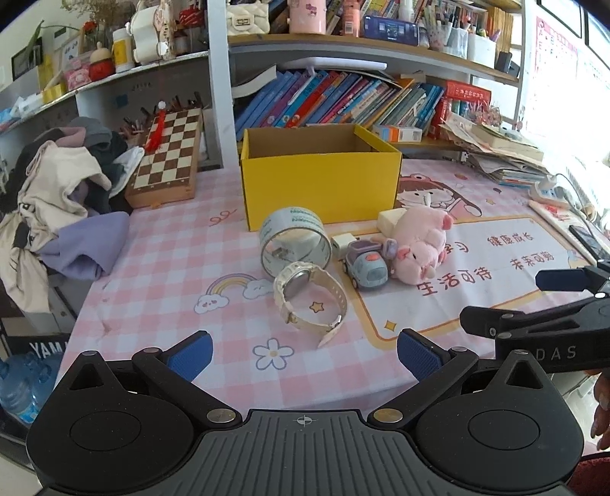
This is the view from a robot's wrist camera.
| the spot at <85, 201> z-depth | 410 millimeters. |
| depth at the spot at <68, 227> | 342 millimeters. |
| the spot at <85, 201> / the spot at <68, 227> distance | 94 millimeters. |
| front-most of the spot at <109, 228>, the spot at <257, 53> | The spot at <109, 228>. |
| spatial distance the spot at <125, 163> to the spot at <147, 305> | 388 millimeters. |
| the spot at <109, 228>–the spot at <257, 53> distance | 699 millimeters. |
| camera range to the spot at <309, 183> | 396 millimeters. |
| depth of the spot at <125, 163> | 506 millimeters. |
